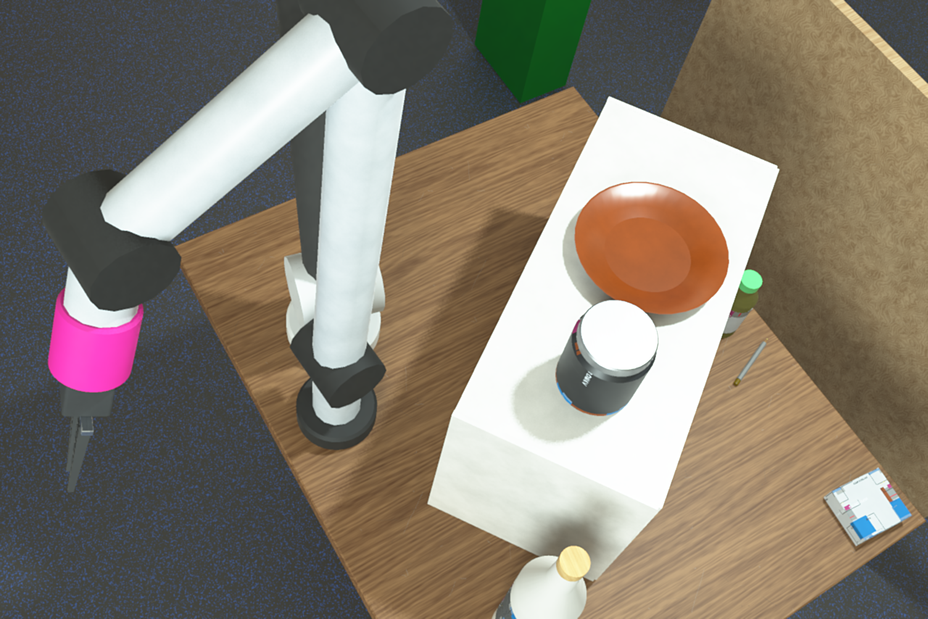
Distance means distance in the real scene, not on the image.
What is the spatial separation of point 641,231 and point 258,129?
1.852 feet

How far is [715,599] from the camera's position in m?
1.258

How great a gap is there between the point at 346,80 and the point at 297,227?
0.747 meters

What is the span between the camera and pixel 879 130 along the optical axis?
59.22 inches

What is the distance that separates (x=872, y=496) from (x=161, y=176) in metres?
1.020

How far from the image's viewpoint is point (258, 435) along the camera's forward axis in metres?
1.974

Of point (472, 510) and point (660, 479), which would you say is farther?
point (472, 510)

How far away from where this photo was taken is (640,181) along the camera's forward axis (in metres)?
1.186

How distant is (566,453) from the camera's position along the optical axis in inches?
40.36

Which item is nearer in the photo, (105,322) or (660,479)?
(105,322)

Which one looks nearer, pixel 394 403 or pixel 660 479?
pixel 660 479

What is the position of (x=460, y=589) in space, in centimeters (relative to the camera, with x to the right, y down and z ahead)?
(-0.4, 34.5, 122.4)

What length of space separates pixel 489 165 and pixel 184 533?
0.908 meters

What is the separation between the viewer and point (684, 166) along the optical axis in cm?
123.5

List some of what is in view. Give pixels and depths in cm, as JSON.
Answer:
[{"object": "bottle", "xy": [548, 588], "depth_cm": 100.0}, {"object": "plate", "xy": [652, 247], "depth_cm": 116.3}]

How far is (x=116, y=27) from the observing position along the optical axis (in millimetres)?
2452

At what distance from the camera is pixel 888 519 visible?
131.1cm

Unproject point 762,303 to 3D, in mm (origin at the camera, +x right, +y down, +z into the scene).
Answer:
(578, -12, 1927)
